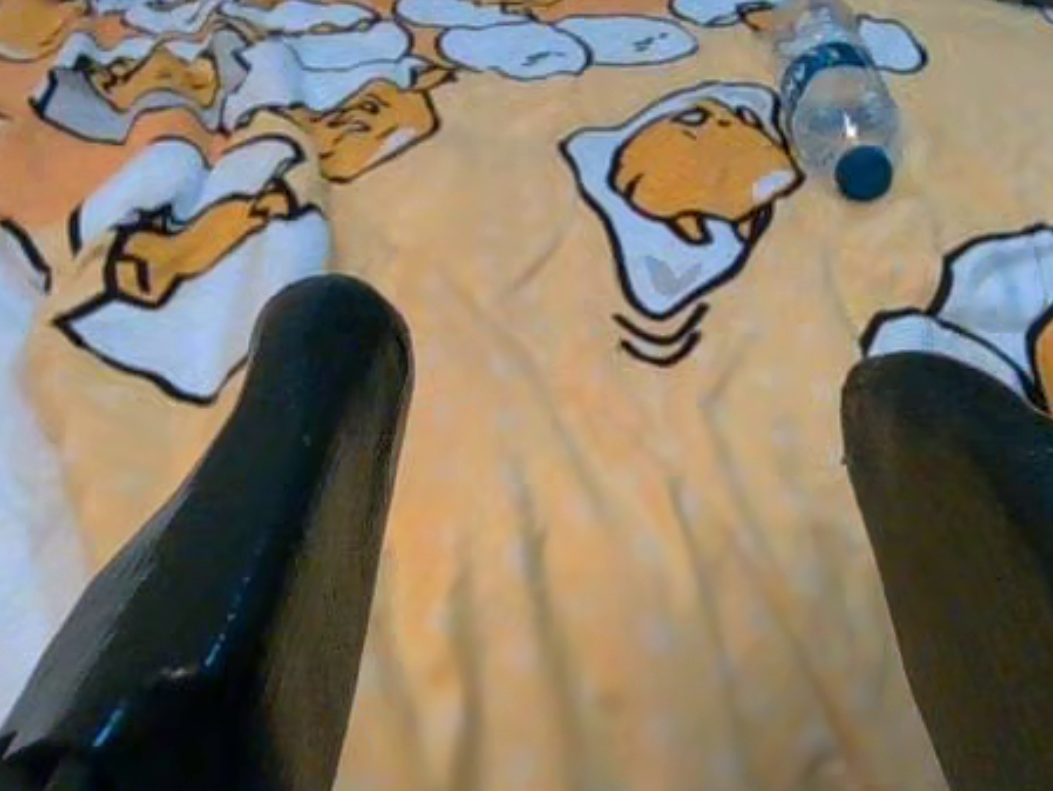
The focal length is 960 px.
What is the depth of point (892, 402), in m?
0.10
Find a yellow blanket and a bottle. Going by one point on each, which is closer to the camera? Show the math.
Yellow blanket: at (491, 109), depth ~ 63.3 cm
Bottle: at (836, 118), depth ~ 55.5 cm
Comparison: 55.5 < 63.3
Closer: bottle
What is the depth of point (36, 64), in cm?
70.3
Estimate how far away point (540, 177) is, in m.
0.53
